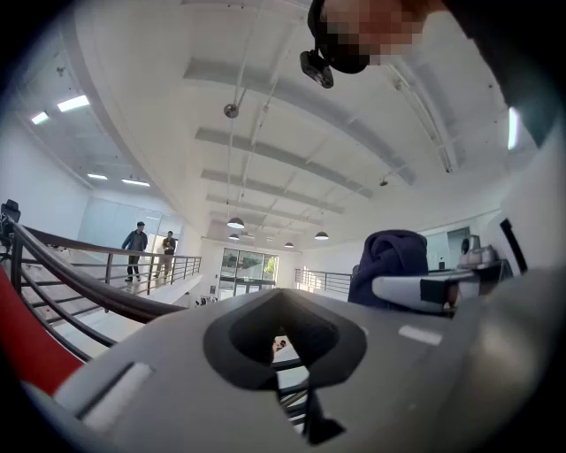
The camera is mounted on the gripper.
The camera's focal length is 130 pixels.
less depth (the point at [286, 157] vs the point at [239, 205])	The point at [286, 157].
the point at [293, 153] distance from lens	3.0 m.
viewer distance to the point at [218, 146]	2.8 m.
